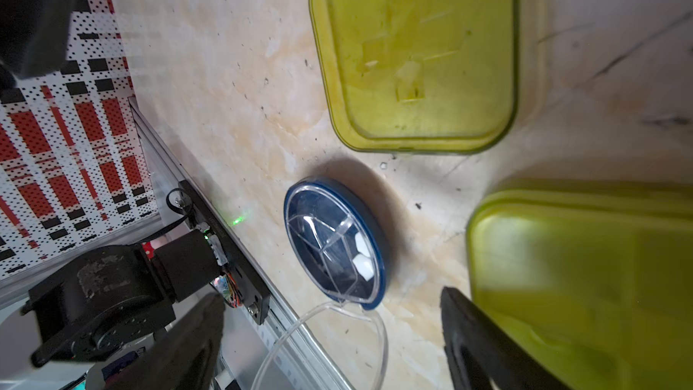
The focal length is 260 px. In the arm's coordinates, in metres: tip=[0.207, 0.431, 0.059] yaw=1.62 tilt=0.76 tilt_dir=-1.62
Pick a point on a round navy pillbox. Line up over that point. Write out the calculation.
Round navy pillbox: at (335, 243)
Going straight down, the gripper lands at: (379, 264)
Offset right in the picture ≈ -0.028 m
Offset up in the picture ≈ -0.005 m, ignoring height (the point only appears above the landing spot because of the viewpoint)
Picture right, in the arm's axes = (cos(yaw), sin(yaw)) = (cos(1.62), sin(1.62)) = (-0.049, 0.999)
Picture up, in the arm's axes = (-sin(yaw), cos(yaw)) = (-0.999, -0.049)
Move = offset right · picture right + offset up · picture up = -0.028 · (-0.049, 0.999) + (-0.005) · (-0.999, -0.049) = (0.006, -0.028) m
Target = tip + move = (0.207, 0.431) + (0.006, -0.028) = (0.213, 0.403) m
Length of the move = √(0.006² + (-0.028)²) = 0.029 m
Already lined up (within 0.02 m)? 0.029 ≥ 0.02, so no
